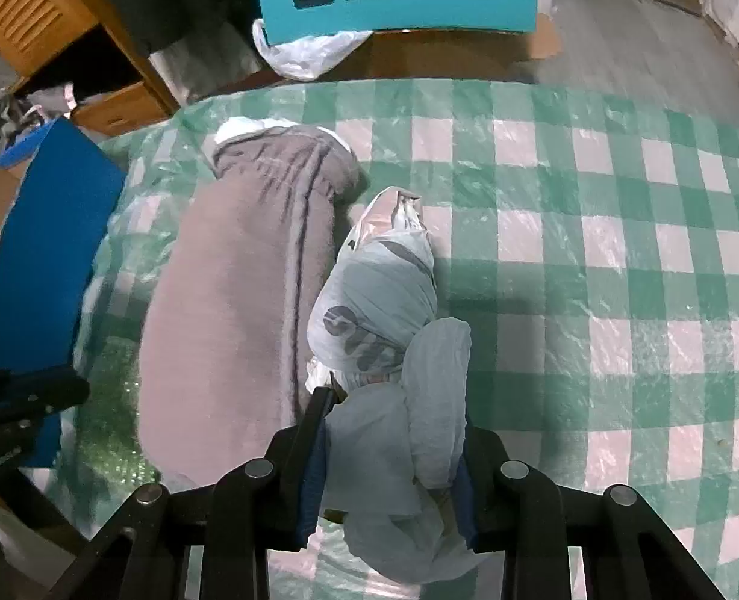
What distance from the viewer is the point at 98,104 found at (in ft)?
2.252

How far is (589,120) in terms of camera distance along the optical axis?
21.5 centimetres

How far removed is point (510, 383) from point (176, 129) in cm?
32.9

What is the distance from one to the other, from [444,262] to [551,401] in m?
0.107

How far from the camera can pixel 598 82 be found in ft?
2.164

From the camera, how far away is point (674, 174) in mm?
197

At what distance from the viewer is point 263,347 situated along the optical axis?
0.172 meters

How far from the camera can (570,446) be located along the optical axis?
178 mm

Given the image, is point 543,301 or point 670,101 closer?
point 543,301

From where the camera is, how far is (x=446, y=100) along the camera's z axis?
23.9cm

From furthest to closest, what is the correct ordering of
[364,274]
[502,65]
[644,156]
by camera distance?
[502,65] → [644,156] → [364,274]

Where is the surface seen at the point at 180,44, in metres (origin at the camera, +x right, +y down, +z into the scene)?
(-0.386, -0.515, 0.546)

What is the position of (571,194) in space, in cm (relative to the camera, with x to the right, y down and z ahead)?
(13.5, -7.2, 21.6)

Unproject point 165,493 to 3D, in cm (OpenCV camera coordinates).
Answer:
(-4.7, 4.3, 6.7)

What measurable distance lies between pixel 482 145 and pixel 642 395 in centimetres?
19.6

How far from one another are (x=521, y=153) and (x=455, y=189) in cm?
5.6

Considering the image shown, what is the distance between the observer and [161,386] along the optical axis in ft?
0.536

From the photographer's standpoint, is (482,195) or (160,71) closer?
(482,195)

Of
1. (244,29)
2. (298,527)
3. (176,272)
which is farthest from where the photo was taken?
(244,29)

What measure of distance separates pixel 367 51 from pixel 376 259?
40.2 cm

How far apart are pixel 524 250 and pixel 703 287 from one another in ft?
0.458

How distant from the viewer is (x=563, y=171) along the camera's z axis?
0.219 m

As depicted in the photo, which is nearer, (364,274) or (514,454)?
(364,274)
